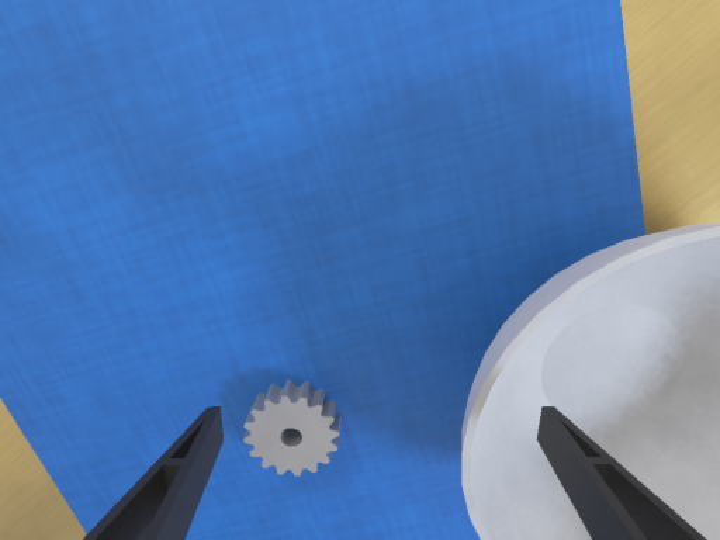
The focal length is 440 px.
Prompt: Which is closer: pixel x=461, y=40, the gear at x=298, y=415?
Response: pixel x=461, y=40

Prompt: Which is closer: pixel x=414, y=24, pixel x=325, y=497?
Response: pixel x=414, y=24

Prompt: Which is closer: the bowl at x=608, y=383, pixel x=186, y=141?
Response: pixel x=186, y=141

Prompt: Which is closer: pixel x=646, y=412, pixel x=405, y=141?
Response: pixel x=405, y=141

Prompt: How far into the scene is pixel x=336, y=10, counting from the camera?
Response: 0.162 metres

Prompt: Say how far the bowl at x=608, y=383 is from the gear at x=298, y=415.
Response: 0.142 metres

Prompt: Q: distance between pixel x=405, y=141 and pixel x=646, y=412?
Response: 0.168 metres

